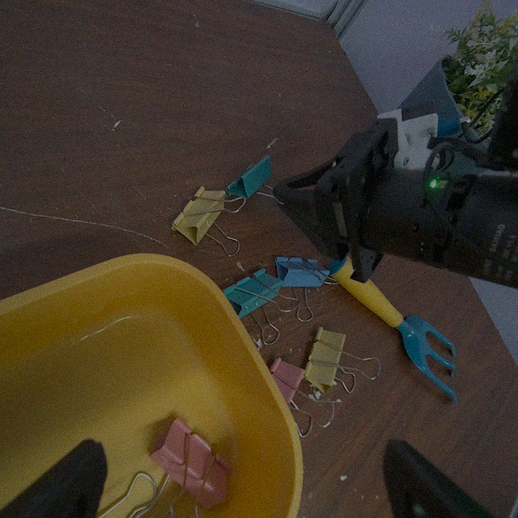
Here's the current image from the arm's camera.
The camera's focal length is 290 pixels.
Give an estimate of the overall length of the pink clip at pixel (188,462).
53 mm
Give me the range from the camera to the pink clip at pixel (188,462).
185 mm
